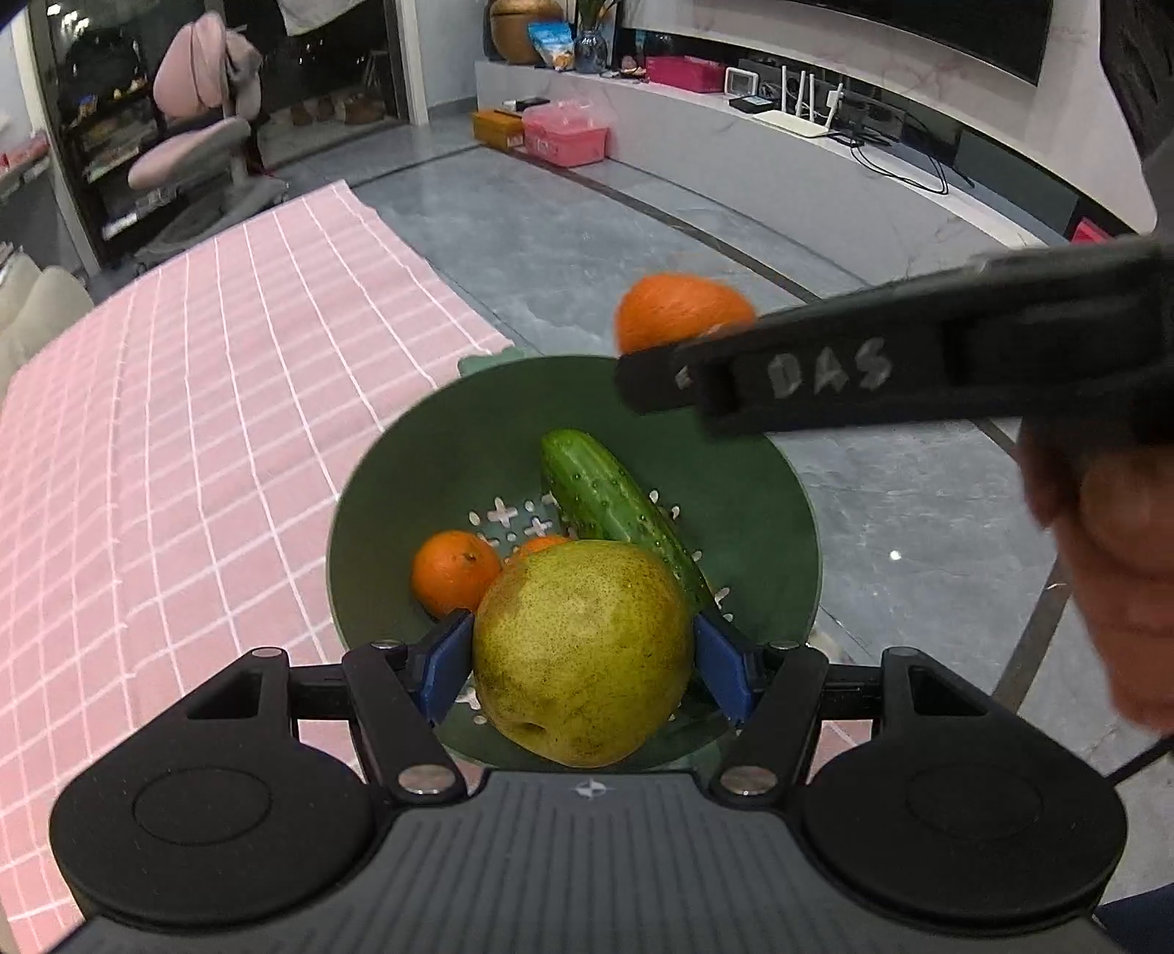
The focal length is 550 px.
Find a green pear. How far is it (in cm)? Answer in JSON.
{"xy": [585, 627], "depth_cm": 12.0}
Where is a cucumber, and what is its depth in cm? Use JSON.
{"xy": [601, 501], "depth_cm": 24.2}
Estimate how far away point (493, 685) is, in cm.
12.2
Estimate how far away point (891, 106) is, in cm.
101.2
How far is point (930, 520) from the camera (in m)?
0.775
